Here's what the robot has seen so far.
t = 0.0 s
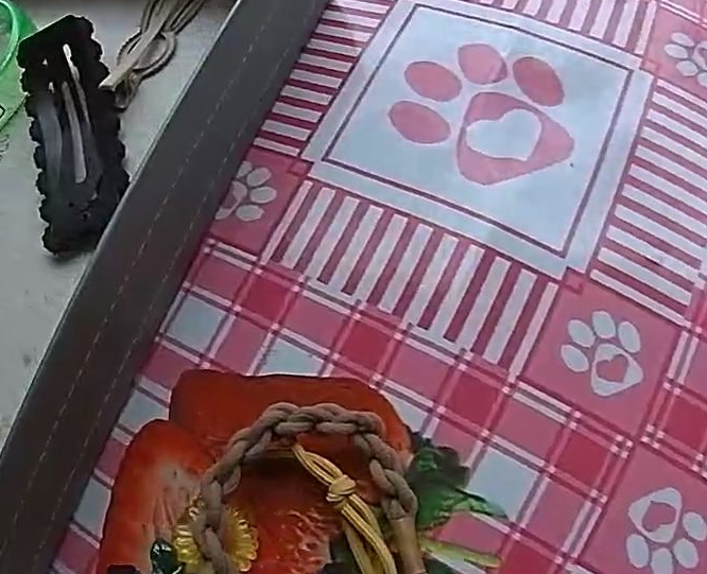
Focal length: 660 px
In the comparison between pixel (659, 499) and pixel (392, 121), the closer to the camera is pixel (659, 499).
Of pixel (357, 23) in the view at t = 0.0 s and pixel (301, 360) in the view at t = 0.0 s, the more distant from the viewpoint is pixel (357, 23) in the view at t = 0.0 s.
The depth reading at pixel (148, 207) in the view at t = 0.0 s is 13.9 centimeters.
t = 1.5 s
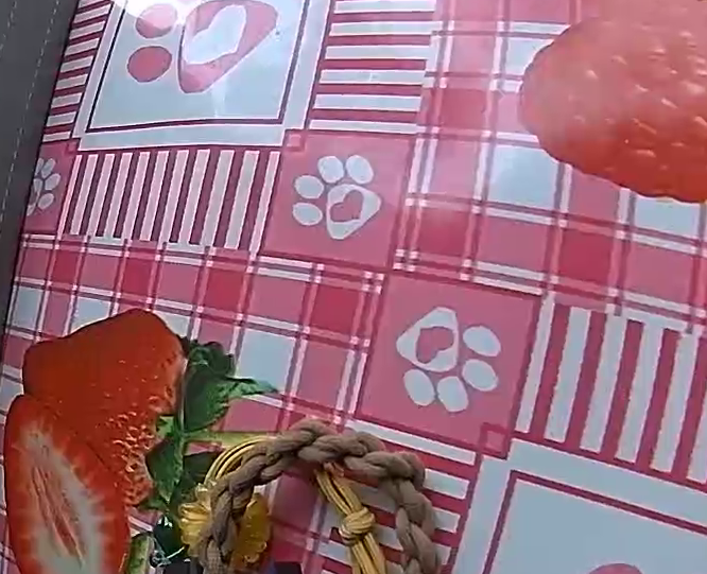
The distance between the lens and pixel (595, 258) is 11.2 centimeters.
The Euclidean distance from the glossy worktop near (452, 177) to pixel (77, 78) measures 12.2 centimeters.
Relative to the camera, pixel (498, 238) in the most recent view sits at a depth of 11.9 centimeters.
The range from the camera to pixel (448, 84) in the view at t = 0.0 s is 17.1 centimeters.
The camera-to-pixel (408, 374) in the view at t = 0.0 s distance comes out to 14.4 centimeters.
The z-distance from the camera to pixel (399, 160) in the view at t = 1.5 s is 13.1 centimeters.
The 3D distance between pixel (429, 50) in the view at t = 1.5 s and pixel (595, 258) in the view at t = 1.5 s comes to 5.6 centimeters.
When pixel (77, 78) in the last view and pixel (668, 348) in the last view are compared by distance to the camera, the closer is pixel (668, 348) in the last view.
